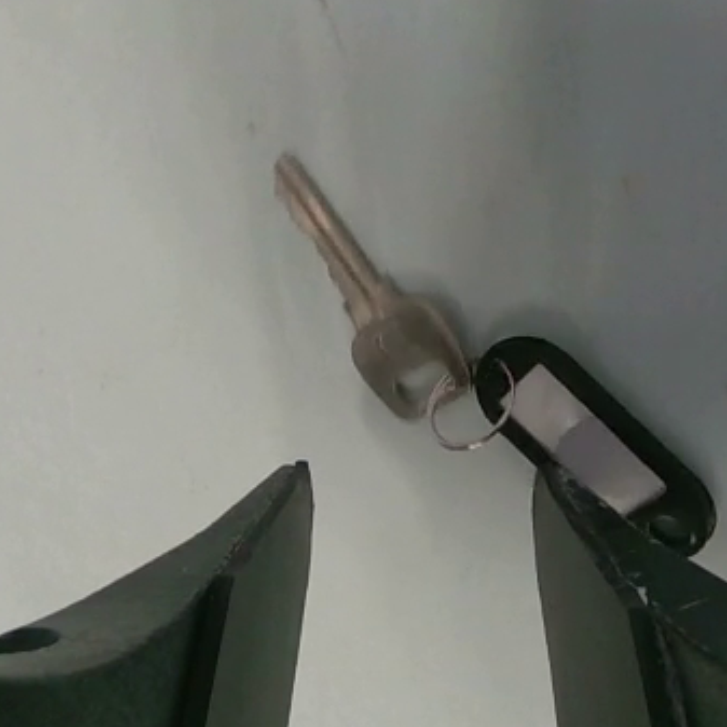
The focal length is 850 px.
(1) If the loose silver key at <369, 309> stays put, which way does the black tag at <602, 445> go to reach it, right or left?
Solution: left
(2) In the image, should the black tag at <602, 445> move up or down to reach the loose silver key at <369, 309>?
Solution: up
